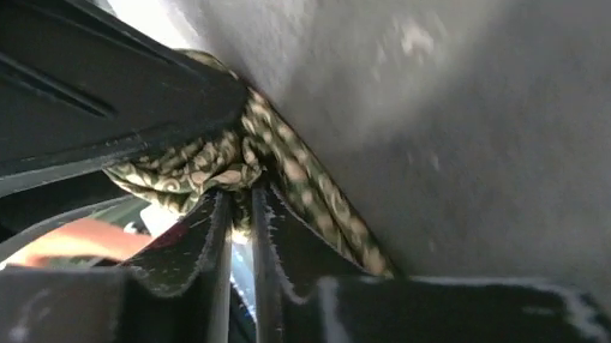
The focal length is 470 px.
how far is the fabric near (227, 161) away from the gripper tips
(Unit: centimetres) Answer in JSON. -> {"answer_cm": 2.1}
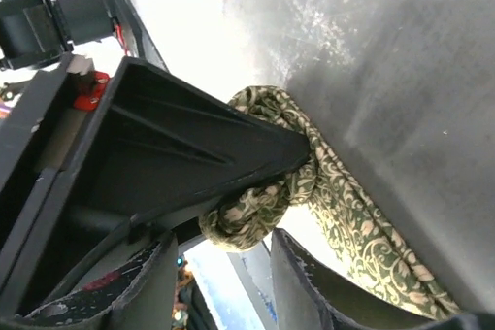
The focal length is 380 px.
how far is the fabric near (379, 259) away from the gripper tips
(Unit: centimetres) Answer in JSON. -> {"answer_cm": 5.7}
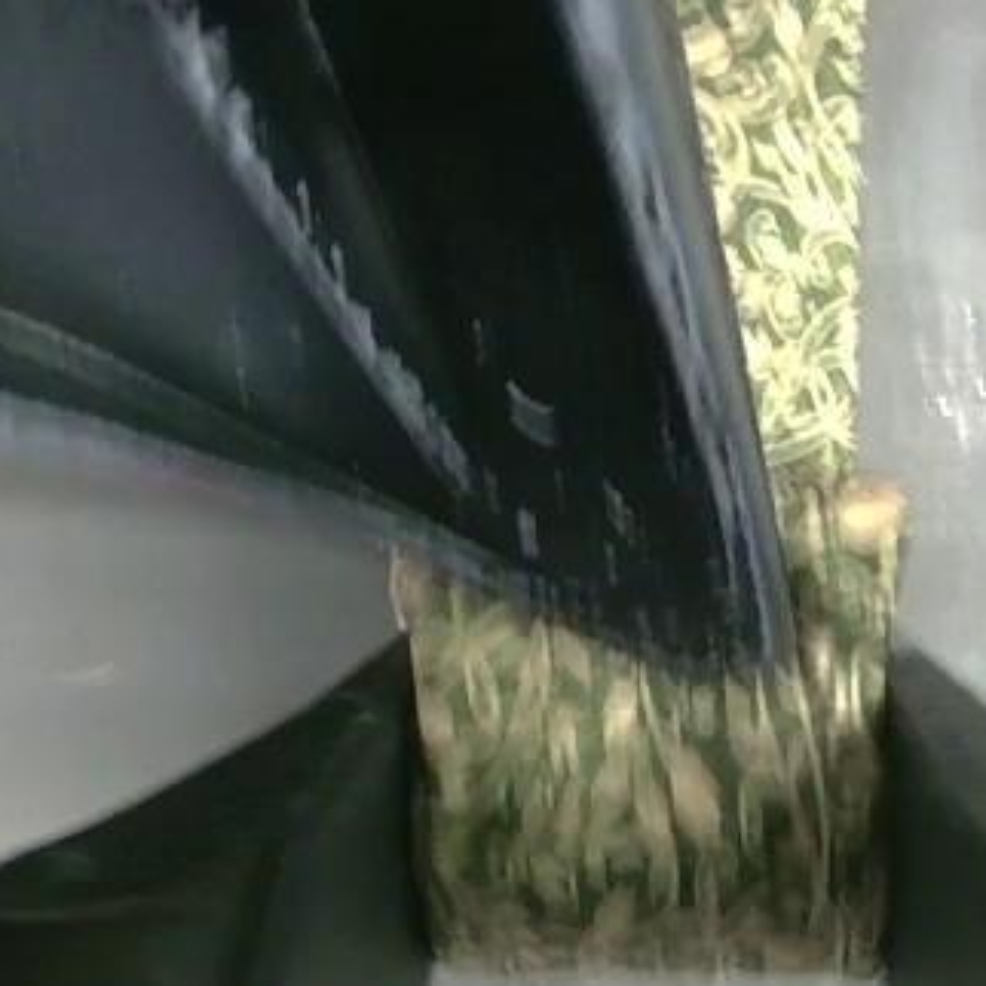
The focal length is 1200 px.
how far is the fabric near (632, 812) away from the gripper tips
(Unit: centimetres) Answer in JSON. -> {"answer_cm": 3.6}
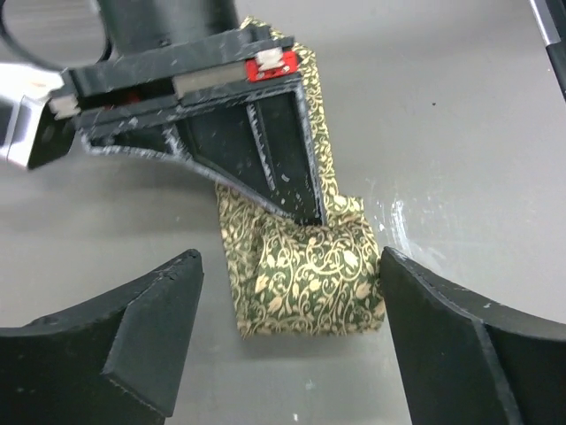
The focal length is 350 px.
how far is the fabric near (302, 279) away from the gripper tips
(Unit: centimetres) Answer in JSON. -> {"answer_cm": 1.1}
